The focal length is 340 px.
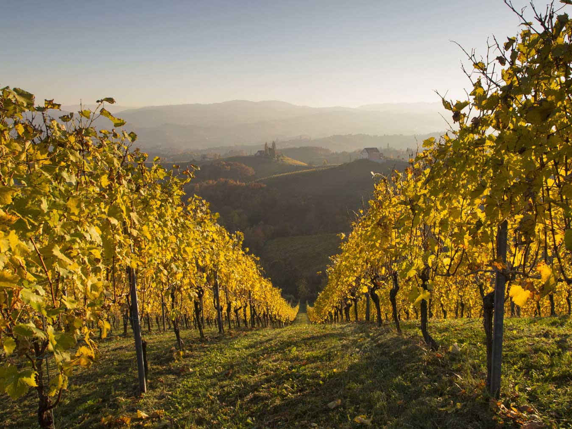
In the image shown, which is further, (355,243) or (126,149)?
(355,243)

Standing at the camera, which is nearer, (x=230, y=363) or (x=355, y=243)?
(x=230, y=363)

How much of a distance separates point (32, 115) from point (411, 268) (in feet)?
13.2

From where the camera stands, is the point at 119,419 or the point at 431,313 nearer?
the point at 119,419

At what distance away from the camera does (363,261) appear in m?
10.9

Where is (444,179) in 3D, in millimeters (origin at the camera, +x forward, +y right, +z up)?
(2819, 1406, 312)

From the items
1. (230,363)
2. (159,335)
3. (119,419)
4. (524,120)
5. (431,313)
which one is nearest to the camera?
(524,120)

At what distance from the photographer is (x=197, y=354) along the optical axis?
10.00m

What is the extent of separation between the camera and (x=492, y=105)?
2267 mm

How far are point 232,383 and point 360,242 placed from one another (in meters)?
5.15

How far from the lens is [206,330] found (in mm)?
17129

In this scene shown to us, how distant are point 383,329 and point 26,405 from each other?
892cm

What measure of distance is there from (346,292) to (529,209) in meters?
17.5

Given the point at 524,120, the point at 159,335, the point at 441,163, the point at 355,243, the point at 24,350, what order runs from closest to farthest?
the point at 524,120, the point at 24,350, the point at 441,163, the point at 355,243, the point at 159,335

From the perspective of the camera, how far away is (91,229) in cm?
285

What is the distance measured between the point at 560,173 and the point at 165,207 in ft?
21.8

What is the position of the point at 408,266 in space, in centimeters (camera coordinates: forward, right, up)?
(301, 116, -49)

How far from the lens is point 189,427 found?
520 cm

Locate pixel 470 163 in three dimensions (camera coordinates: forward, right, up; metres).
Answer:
(2.84, 1.66, 0.46)

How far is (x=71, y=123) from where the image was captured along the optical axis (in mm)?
4619

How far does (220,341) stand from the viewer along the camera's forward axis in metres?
12.2

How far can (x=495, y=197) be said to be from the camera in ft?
6.76

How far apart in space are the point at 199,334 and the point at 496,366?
41.0ft
